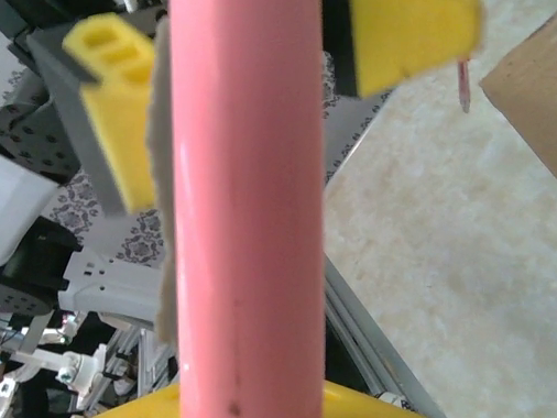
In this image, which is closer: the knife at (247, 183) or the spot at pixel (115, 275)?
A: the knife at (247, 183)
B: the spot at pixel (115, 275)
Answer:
A
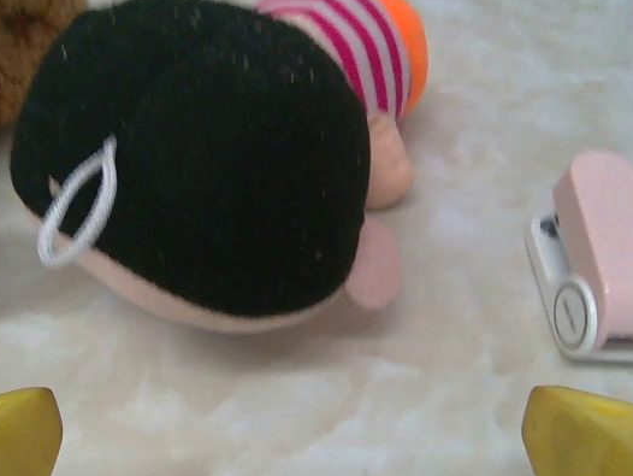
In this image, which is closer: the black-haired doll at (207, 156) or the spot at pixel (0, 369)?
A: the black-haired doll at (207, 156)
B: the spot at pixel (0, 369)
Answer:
A
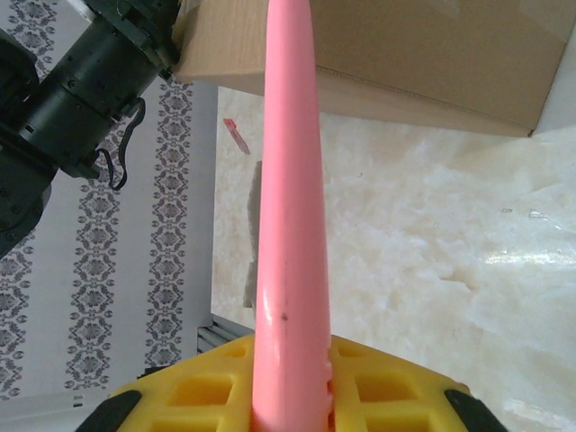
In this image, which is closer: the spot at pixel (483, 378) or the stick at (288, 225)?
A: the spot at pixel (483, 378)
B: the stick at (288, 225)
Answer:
B
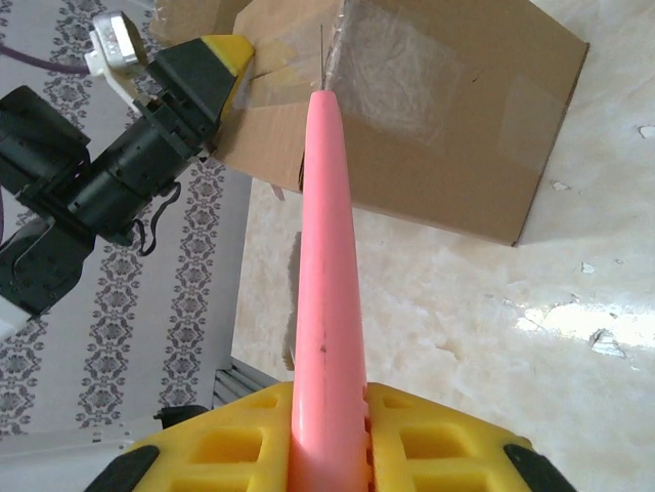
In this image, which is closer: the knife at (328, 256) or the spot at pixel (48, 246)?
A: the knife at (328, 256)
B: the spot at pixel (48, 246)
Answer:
A
